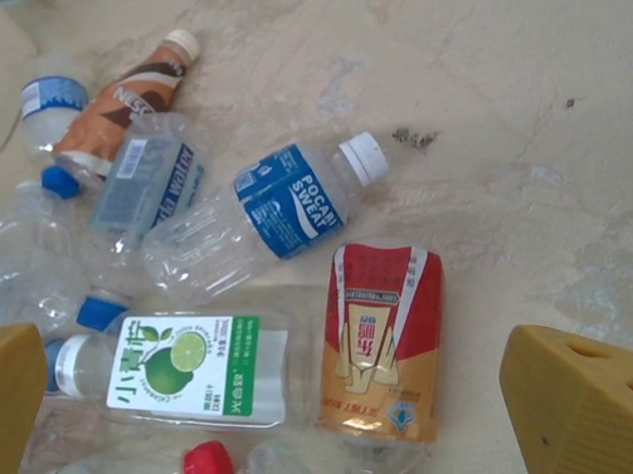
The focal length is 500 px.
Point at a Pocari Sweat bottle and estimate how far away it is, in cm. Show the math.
Pixel: (287, 203)
Opposite edges: (153, 278), (381, 149)
Apparent size = √((381 - 153)² + (278 - 149)²) = 262 px
Actual size ≈ 15.9 cm
Distance = focal length · actual size / apparent size = 500 · 15.9 / 262 = 30.3 cm
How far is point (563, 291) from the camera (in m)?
0.267
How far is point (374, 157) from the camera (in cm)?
30.3
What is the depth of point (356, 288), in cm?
24.9
